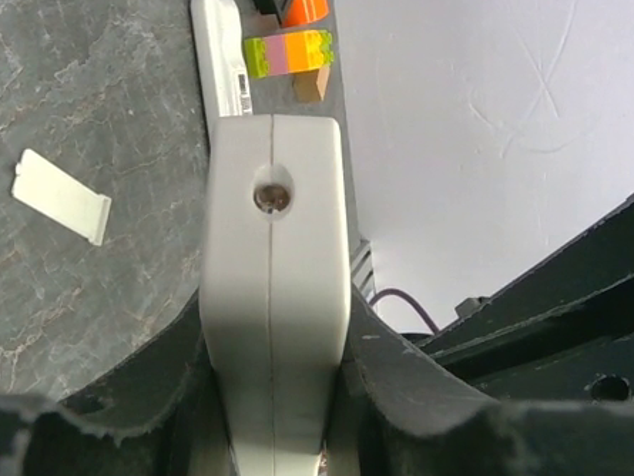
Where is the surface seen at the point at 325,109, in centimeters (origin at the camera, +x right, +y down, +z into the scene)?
(0.9, -14.9, 70.3)

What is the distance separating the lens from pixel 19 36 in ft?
0.87

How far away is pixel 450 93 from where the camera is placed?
770mm

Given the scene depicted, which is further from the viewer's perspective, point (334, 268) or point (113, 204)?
point (113, 204)

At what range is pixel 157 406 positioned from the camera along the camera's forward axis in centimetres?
7.1

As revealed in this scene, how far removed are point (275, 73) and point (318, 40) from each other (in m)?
0.04

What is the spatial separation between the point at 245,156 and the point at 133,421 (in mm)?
41

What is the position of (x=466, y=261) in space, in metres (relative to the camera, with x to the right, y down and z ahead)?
(0.196, 0.030, 0.828)

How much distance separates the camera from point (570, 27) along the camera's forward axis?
2.339 ft

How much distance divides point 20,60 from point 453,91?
0.60 metres

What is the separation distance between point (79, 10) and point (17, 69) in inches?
2.25

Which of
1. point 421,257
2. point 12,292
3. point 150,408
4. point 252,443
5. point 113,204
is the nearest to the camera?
point 150,408

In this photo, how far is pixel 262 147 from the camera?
3.57 inches

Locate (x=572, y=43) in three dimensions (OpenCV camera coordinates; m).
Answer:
(0.296, -0.227, 0.717)

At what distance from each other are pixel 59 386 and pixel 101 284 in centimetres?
5.6

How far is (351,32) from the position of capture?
779 mm

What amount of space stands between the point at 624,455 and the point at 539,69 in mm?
773

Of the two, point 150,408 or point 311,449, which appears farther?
point 311,449

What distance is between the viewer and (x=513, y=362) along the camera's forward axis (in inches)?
7.44

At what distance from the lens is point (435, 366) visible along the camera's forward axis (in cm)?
9.0

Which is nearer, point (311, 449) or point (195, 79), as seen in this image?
point (311, 449)

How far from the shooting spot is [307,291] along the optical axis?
0.08 metres

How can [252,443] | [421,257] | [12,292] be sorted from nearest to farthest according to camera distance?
1. [252,443]
2. [12,292]
3. [421,257]
